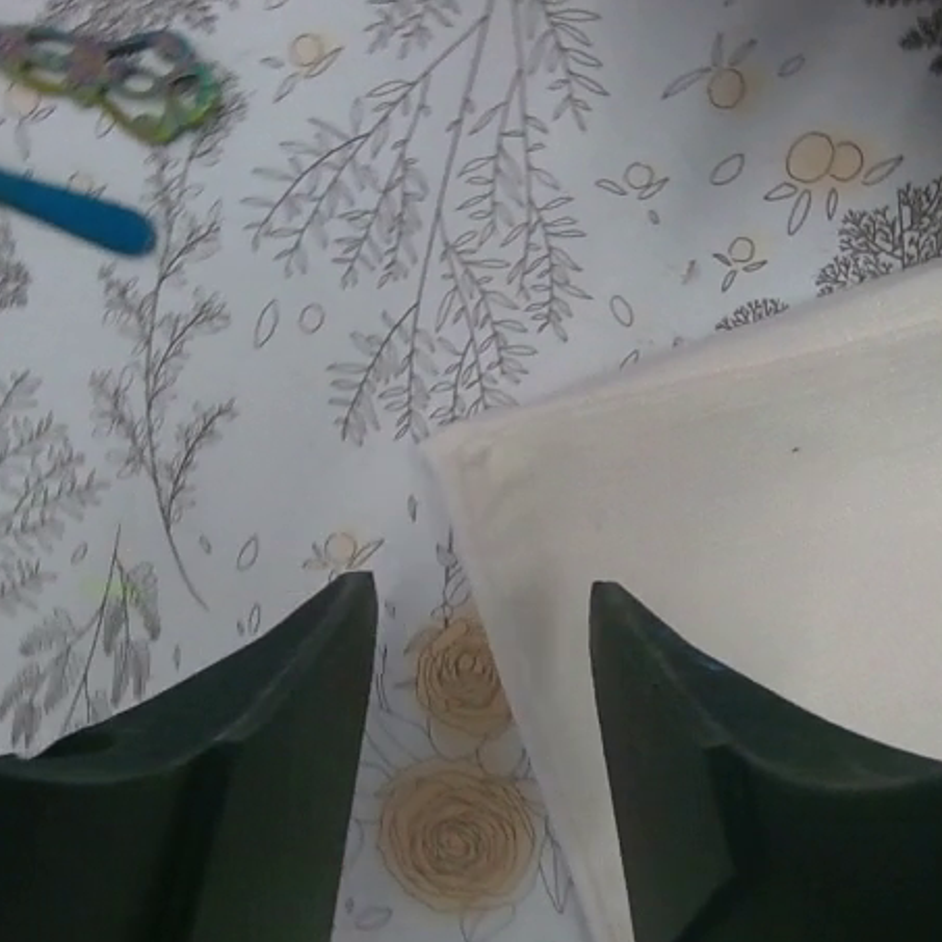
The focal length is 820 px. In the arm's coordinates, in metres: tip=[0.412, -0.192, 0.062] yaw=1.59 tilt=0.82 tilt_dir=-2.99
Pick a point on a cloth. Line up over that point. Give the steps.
Cloth: pixel (464, 200)
Spot straight below the gripper: (507, 562)
Offset right in the image ≈ -0.010 m
Offset up in the image ≈ 0.084 m
Image right, in the arm's axes = (cos(yaw), sin(yaw)) = (cos(1.59), sin(1.59)) = (-0.019, 1.000)
Image up, in the arm's axes = (-sin(yaw), cos(yaw)) = (-1.000, -0.019)
Move = offset right × image right + offset up × image up = -0.010 × (-0.019, 1.000) + 0.084 × (-1.000, -0.019) = (-0.084, -0.012) m
Goal = tip + move = (0.412, -0.192) + (-0.084, -0.012) = (0.328, -0.204) m
Distance to move = √((-0.084)² + (-0.012)²) = 0.085 m
Lined up before the move (within 0.02 m)? 0.085 ≥ 0.02, so no
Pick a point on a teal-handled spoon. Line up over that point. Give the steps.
Teal-handled spoon: pixel (117, 229)
Spot straight below the gripper: (507, 562)
Offset right in the image ≈ -0.095 m
Offset up in the image ≈ 0.080 m
Image right, in the arm's axes = (cos(yaw), sin(yaw)) = (cos(1.59), sin(1.59)) = (-0.019, 1.000)
Image up, in the arm's axes = (-sin(yaw), cos(yaw)) = (-1.000, -0.019)
Move = offset right × image right + offset up × image up = -0.095 × (-0.019, 1.000) + 0.080 × (-1.000, -0.019) = (-0.078, -0.097) m
Goal = tip + move = (0.412, -0.192) + (-0.078, -0.097) = (0.334, -0.289) m
Distance to move = √((-0.078)² + (-0.097)²) = 0.124 m
Lined up before the move (within 0.02 m)? 0.124 ≥ 0.02, so no
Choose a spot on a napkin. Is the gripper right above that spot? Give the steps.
Napkin: pixel (888, 495)
Spot straight below the gripper: (507, 562)
Offset right in the image ≈ 0.086 m
Offset up in the image ≈ 0.017 m
Image right, in the arm's axes = (cos(yaw), sin(yaw)) = (cos(1.59), sin(1.59)) = (-0.019, 1.000)
Image up, in the arm's axes = (-sin(yaw), cos(yaw)) = (-1.000, -0.019)
Move = offset right × image right + offset up × image up = 0.086 × (-0.019, 1.000) + 0.017 × (-1.000, -0.019) = (-0.019, 0.086) m
Goal = tip + move = (0.412, -0.192) + (-0.019, 0.086) = (0.393, -0.106) m
Distance to move = √((-0.019)² + 0.086²) = 0.088 m
Lined up (within 0.02 m)? 0.088 ≥ 0.02, so no
